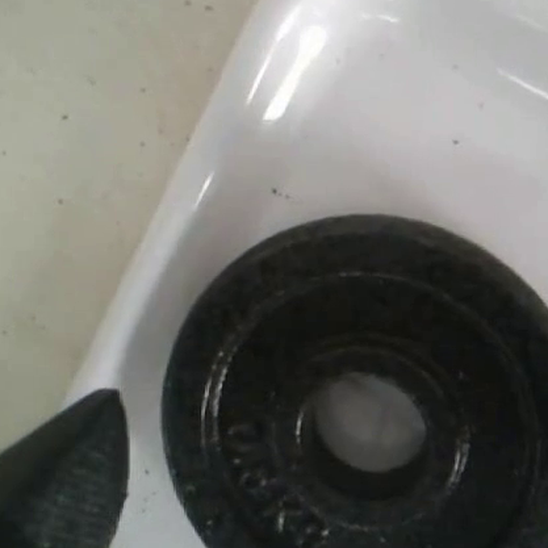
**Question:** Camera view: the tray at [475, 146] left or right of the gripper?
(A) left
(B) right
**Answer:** (B)

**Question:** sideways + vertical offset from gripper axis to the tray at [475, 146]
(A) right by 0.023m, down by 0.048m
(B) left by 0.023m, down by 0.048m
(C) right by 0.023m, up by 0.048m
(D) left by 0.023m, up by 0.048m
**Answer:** (C)

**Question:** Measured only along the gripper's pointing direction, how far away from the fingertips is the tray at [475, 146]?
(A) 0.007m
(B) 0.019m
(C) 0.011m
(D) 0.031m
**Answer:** (D)

